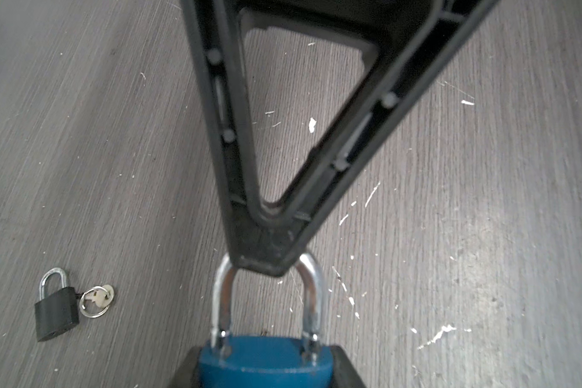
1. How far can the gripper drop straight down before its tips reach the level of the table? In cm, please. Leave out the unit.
10.5
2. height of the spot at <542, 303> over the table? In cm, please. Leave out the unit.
0.0
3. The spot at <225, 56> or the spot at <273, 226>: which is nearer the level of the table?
spot at <273, 226>
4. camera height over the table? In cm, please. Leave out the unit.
20.8
